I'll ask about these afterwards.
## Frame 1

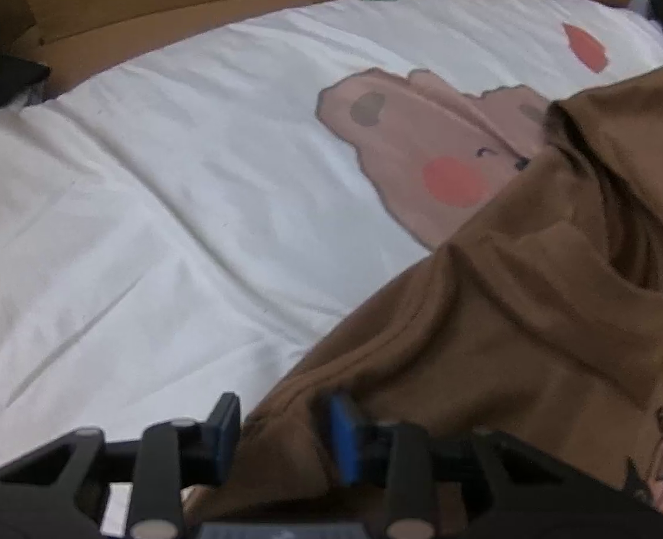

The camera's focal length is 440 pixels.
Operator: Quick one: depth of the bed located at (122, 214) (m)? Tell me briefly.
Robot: The depth of the bed located at (122, 214) is 0.218 m.
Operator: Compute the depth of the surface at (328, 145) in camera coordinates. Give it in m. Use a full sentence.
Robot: From the viewpoint of this photo, the surface at (328, 145) is 0.250 m away.
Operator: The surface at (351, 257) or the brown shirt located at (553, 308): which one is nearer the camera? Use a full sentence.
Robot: Of the surface at (351, 257) and the brown shirt located at (553, 308), the camera is closer to the brown shirt located at (553, 308).
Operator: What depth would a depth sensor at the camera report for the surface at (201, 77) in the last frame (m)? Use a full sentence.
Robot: The z-distance from the camera to the surface at (201, 77) in the last frame is 0.277 m.
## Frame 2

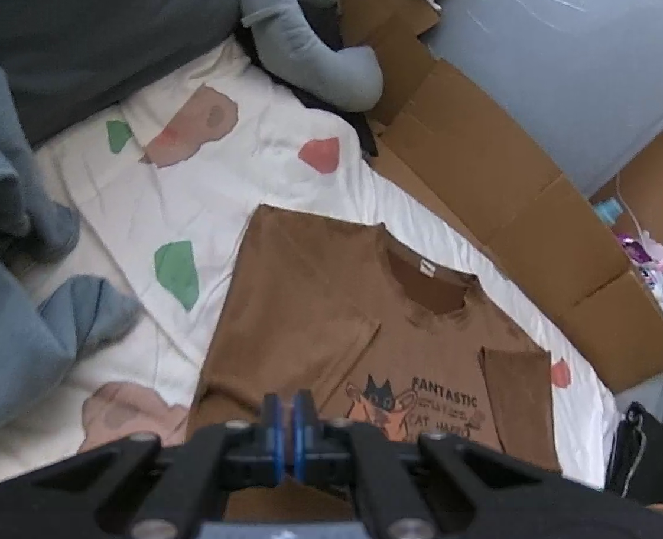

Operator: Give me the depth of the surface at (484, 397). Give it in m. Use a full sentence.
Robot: In this image, the depth of the surface at (484, 397) is roughly 0.559 m.
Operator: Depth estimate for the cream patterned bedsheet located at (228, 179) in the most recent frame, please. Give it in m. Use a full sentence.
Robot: The z-distance from the camera to the cream patterned bedsheet located at (228, 179) in the most recent frame is 0.528 m.
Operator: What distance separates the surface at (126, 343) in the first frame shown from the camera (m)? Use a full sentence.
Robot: The surface at (126, 343) in the first frame shown sits 0.187 m from the camera.
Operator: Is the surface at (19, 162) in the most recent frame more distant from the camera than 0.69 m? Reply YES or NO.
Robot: NO
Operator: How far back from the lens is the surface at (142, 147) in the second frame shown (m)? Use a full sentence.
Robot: Seen from the camera, the surface at (142, 147) in the second frame shown lies at a depth of 0.492 m.
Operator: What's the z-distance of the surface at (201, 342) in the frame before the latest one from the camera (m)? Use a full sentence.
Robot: The picture puts the surface at (201, 342) in the frame before the latest one at a depth of 0.189 m.
